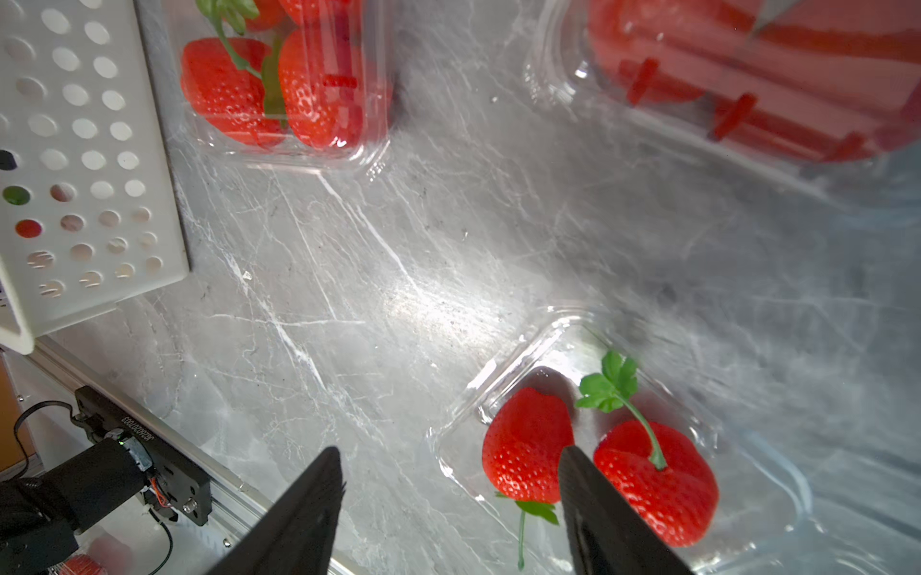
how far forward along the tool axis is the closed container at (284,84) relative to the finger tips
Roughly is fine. 3 inches
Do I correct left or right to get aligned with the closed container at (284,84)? Left
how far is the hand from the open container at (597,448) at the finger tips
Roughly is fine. 3 inches
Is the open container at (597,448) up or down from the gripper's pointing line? Down
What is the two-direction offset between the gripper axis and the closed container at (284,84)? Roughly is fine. Left 2 inches / up 4 inches
